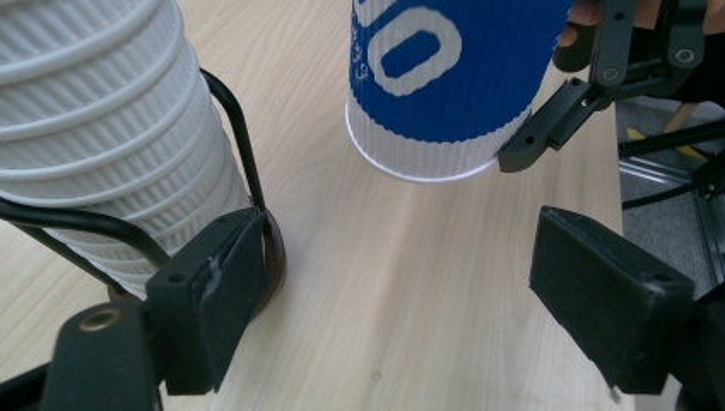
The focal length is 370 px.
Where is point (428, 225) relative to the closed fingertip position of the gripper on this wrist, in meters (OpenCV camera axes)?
(0.039, 0.007, 0.166)

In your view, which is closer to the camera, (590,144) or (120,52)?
(120,52)

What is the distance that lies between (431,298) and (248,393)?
0.124 metres

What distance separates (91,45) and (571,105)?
148mm

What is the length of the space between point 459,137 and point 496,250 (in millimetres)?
171

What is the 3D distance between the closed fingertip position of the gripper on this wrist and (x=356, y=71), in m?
0.053

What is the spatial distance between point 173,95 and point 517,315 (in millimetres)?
233

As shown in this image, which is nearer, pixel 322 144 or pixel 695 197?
pixel 322 144

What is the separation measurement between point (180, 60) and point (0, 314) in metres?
0.219

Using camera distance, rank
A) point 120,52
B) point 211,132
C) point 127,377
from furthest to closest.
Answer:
point 211,132, point 120,52, point 127,377

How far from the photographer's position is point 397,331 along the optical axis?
23.3cm

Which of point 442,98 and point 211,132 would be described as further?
point 211,132

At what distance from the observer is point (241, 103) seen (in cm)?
33.6

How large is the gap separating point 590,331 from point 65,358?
3.56 inches

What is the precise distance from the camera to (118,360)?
5.4 centimetres

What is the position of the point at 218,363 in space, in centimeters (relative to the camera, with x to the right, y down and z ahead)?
(-2.8, 3.1, 7.2)

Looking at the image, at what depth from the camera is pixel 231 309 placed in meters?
0.078

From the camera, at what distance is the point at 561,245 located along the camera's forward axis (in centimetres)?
7.6

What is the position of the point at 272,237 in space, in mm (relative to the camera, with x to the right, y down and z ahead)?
(-60, 21, 248)

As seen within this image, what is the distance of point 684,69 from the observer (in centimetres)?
12.4

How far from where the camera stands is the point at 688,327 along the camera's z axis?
6.0cm

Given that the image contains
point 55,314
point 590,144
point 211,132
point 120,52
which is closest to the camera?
point 120,52

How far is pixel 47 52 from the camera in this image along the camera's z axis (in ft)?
0.268

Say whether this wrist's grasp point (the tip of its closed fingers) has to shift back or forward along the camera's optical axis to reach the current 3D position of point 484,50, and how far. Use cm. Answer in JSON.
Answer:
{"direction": "back", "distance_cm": 1.7}

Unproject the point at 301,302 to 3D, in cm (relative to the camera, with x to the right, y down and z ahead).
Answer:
(-3.9, 6.2, 23.8)

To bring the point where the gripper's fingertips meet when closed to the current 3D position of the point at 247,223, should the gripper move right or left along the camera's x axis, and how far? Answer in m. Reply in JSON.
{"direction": "left", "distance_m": 0.038}

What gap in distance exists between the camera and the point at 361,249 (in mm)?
263
